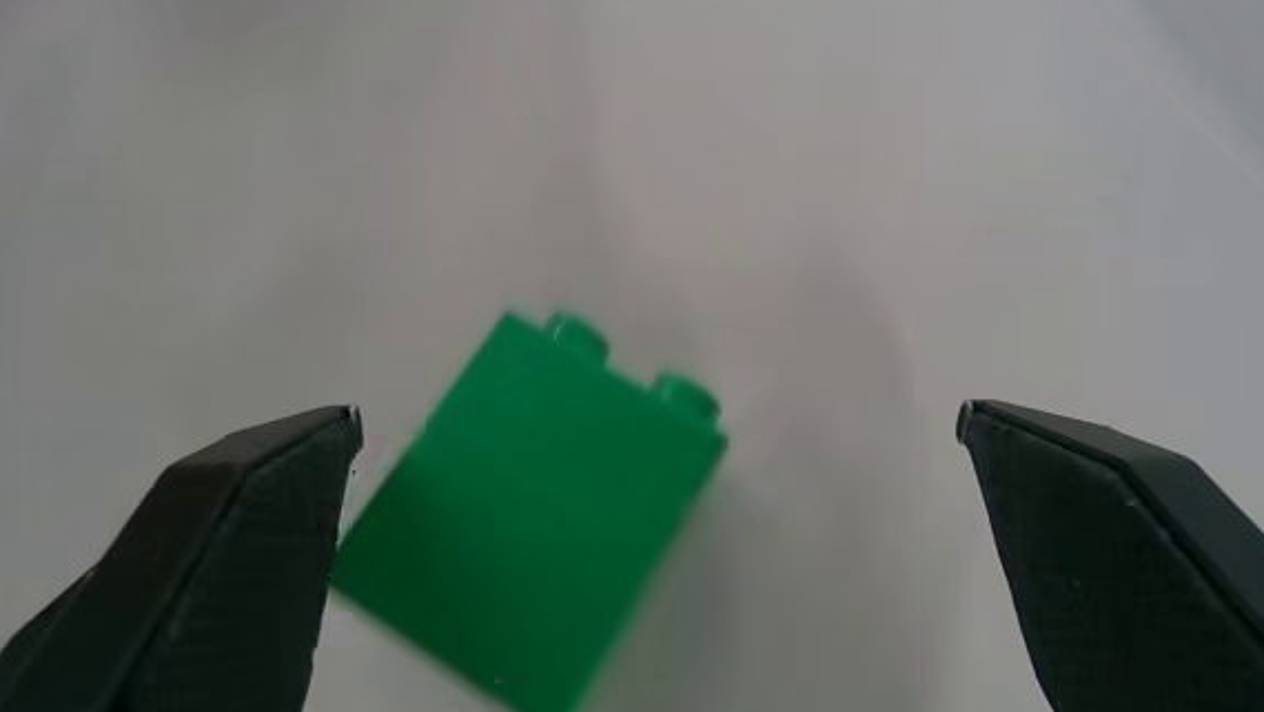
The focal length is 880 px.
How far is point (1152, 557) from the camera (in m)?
0.067
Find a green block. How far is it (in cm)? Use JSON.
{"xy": [531, 520], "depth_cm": 10.0}
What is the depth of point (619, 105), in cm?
15.1
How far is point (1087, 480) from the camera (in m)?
0.077
